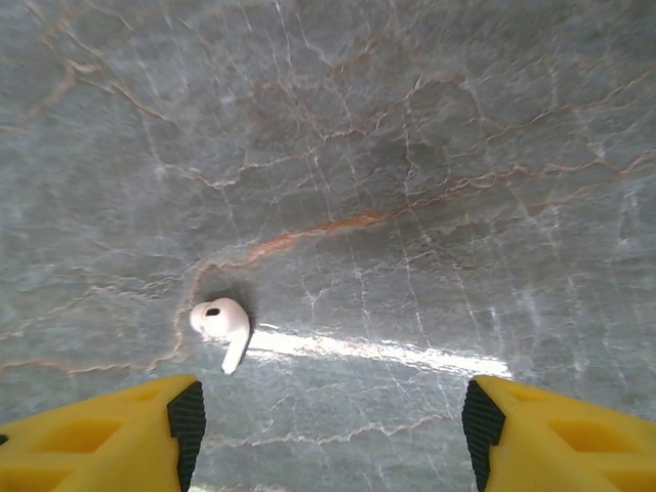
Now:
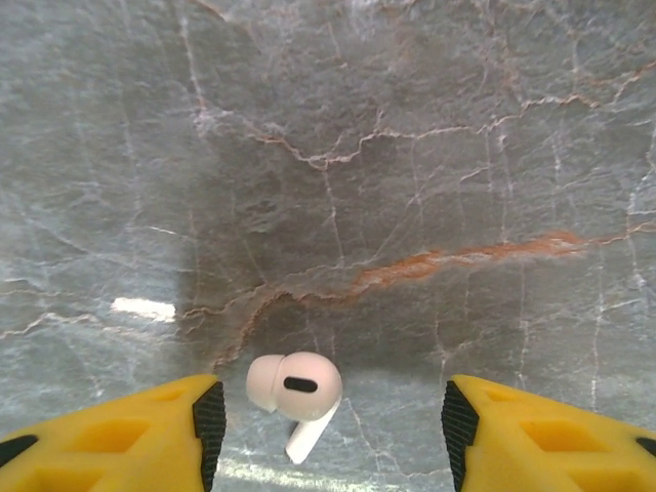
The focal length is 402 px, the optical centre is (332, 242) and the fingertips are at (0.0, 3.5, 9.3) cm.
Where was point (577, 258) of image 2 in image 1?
[381, 227]
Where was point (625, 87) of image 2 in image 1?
[381, 120]
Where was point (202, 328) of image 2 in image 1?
[171, 289]
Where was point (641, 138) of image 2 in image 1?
[400, 148]
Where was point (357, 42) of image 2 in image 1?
[228, 119]
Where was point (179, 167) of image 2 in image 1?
[150, 197]
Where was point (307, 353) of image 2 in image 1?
[222, 300]
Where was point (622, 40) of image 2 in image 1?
[371, 95]
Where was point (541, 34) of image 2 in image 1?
[324, 99]
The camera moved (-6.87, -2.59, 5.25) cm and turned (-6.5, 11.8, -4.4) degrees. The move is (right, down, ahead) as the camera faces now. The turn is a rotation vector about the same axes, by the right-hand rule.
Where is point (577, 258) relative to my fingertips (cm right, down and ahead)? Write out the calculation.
In image 1: (381, 227)
Lens distortion: small
Without the rotation = (381, 227) rotated by (6.5, -11.8, 4.4) degrees = (301, 182)
Disparity in x = 301 - 577 = -276 px
Pixels from centre = 301 - 332 = -31 px
Depth = (focal length * move right - pixels from centre * move ahead) / disparity = (402 * (-6.87) - (-31) * 5.25) / (-276) = (-2761.74 - (-162.75)) / (-276) = -2598.99 / (-276) = 9.4 cm
Right of the camera = (x - centre x) * depth / focal length = (577 - 332) * 9.4 / 402 = 5.7 cm
Down from the camera = (y - centre y) * depth / focal length = (258 - 242) * 9.4 / 402 = 0.4 cm
Offset = (right, down, depth) - fingertips = (5.7, 0.4, 9.4) - (0.0, 3.5, 9.3) = (5.7, -3.1, 0.1) cm
If I closed now, would that point be between the fingertips? no
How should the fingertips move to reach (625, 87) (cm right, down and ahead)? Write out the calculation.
In image 1: (381, 120)
Lens distortion: small
Without the rotation = (381, 120) rotated by (6.5, -11.8, 4.4) degrees = (310, 70)
Disparity in x = 310 - 625 = -315 px
Pixels from centre = 310 - 332 = -22 px
Depth = (focal length * move right - pixels from centre * move ahead) / disparity = (402 * (-6.87) - (-22) * 5.25) / (-315) = (-2761.74 - (-115.5)) / (-315) = -2646.24 / (-315) = 8.4 cm
Right of the camera = (x - centre x) * depth / focal length = (625 - 332) * 8.4 / 402 = 6.1 cm
Down from the camera = (y - centre y) * depth / focal length = (87 - 242) * 8.4 / 402 = -3.2 cm
Offset = (right, down, depth) - fingertips = (6.1, -3.2, 8.4) - (0.0, 3.5, 9.3) = (6.1, -6.7, -0.9) cm
If I closed now, would that point be between the fingertips? no
